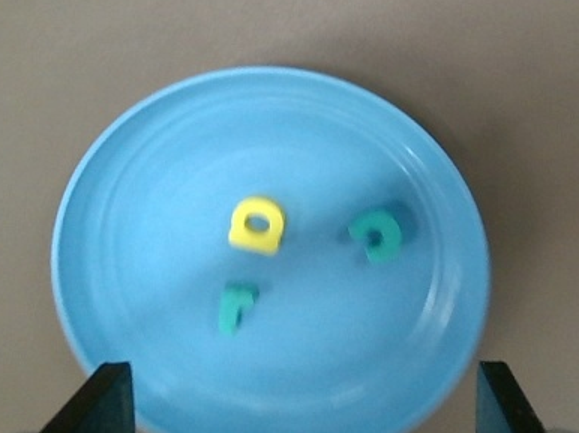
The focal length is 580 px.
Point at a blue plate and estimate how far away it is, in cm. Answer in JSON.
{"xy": [350, 346], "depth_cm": 28.9}
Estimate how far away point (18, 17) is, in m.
0.26
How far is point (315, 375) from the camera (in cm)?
29.2
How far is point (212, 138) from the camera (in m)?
0.27
